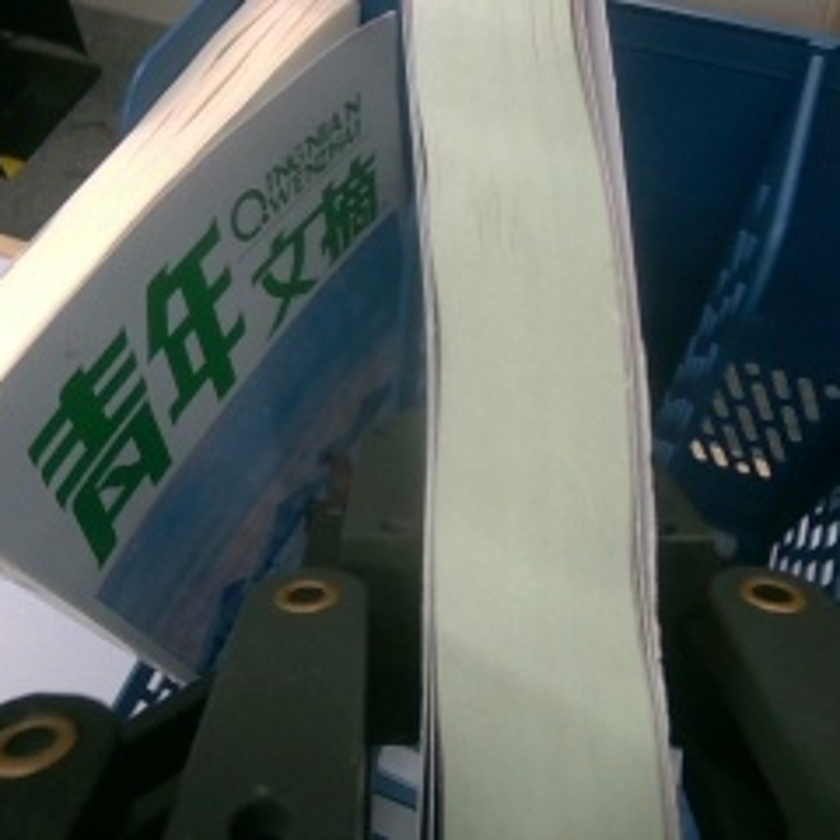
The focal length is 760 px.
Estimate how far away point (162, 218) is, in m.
0.19
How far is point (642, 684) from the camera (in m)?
0.07
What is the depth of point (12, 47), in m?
1.57
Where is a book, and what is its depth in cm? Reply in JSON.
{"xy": [120, 428], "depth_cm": 20.3}
